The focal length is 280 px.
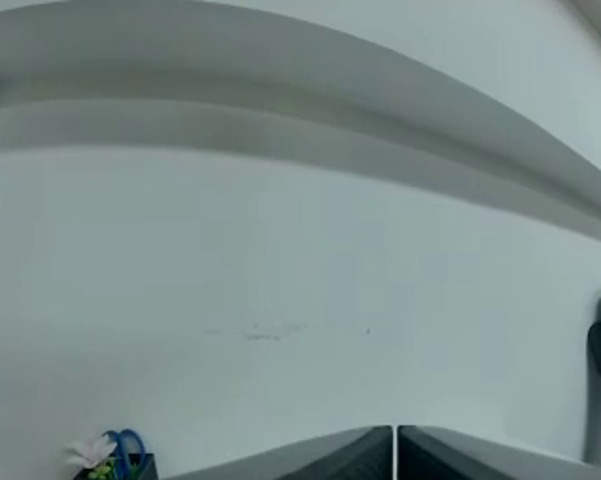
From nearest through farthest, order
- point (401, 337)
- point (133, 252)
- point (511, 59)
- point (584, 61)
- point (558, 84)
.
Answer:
point (133, 252) < point (401, 337) < point (511, 59) < point (558, 84) < point (584, 61)

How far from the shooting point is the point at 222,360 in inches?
15.69

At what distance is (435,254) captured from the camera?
515 mm

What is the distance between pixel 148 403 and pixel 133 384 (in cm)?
3.3

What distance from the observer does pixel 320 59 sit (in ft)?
1.460

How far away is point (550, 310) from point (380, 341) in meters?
0.552

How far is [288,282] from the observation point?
445mm

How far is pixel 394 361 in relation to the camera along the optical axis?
44.2 centimetres

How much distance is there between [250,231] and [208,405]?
0.262 metres

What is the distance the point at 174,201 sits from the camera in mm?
441

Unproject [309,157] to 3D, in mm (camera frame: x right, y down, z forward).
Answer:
(12, -144, 505)

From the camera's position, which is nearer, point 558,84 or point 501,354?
point 501,354

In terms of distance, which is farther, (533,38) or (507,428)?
(533,38)

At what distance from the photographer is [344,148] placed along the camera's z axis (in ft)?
1.724

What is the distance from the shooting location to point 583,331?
584 millimetres

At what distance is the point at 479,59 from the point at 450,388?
26.47 inches

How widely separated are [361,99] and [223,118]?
0.828ft

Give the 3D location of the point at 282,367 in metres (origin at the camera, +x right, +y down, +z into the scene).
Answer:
(-0.033, 0.189, 0.410)

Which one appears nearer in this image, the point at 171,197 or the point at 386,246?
the point at 171,197

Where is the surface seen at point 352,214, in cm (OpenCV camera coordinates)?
(8.9, -4.6, 49.6)

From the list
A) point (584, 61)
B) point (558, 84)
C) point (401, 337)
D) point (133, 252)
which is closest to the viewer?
point (133, 252)

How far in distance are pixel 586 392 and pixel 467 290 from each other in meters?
0.687

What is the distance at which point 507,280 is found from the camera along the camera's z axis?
54.4cm
